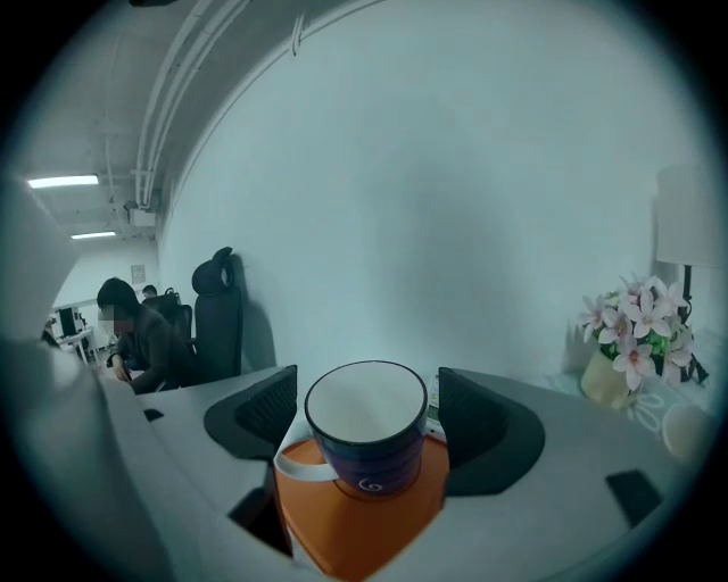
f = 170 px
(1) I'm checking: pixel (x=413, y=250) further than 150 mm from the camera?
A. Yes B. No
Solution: A
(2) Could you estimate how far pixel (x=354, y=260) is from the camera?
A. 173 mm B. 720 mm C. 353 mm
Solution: C
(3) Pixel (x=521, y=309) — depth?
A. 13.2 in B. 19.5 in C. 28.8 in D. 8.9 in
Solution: D
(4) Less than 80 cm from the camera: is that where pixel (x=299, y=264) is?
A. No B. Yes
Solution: B
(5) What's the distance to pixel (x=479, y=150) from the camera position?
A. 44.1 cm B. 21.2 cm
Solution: B
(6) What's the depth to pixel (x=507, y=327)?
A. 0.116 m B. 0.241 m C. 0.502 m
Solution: B
